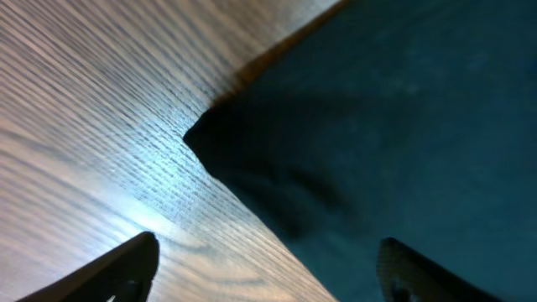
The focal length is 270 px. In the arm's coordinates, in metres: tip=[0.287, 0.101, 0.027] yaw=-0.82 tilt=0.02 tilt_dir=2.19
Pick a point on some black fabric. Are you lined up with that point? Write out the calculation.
Black fabric: pixel (372, 146)
Where the gripper would land: (269, 187)
Error right in the image: about 0.044 m
Error up in the image: about 0.022 m
Image right, in the arm's axes = (cos(yaw), sin(yaw)) = (cos(-0.82), sin(-0.82)) = (0.682, -0.731)
Image up, in the arm's axes = (-sin(yaw), cos(yaw)) = (0.731, 0.682)
Move = error right * image right + error up * image up = 0.044 * (0.682, -0.731) + 0.022 * (0.731, 0.682) = (0.046, -0.017) m
Goal = tip + move = (0.287, 0.101) + (0.046, -0.017) = (0.333, 0.084) m
Distance to move = sqrt(0.046^2 + (-0.017)^2) = 0.049 m
Lined up (within 0.02 m)? 0.049 >= 0.02, so no
